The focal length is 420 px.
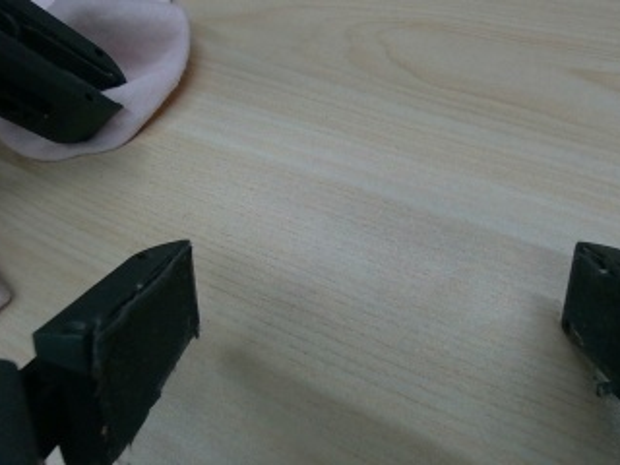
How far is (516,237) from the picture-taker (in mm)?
109

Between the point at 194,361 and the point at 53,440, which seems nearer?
the point at 53,440

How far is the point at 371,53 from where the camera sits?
0.155 metres

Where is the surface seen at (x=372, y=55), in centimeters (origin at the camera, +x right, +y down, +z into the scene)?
(2.3, -6.6, 15.4)

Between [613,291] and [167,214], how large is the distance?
4.65 inches

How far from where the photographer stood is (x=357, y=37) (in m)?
0.161

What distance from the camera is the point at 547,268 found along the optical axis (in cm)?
10.4

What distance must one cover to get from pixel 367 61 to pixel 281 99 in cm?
3.5

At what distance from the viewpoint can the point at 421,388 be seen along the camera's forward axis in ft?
0.314

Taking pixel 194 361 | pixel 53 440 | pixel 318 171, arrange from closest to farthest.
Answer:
pixel 53 440 → pixel 194 361 → pixel 318 171

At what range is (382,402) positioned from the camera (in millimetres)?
96

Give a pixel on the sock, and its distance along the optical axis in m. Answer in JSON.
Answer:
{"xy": [150, 37], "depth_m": 0.161}

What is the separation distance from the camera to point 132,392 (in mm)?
67

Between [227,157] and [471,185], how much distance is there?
7.8 centimetres

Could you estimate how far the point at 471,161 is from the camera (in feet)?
0.405

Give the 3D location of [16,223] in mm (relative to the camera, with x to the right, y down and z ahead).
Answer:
(-95, -3, 144)

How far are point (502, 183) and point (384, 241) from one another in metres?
0.039

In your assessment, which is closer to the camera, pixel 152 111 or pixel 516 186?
pixel 516 186
